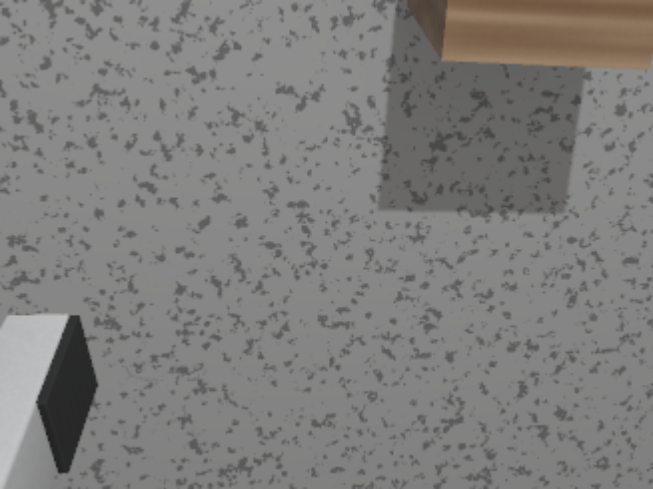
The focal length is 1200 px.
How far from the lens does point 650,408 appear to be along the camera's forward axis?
350mm

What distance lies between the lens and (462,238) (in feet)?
1.049

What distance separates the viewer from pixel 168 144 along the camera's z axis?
301 mm

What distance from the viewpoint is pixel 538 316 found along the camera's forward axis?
13.09 inches

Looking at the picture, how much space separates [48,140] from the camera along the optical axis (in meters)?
0.298
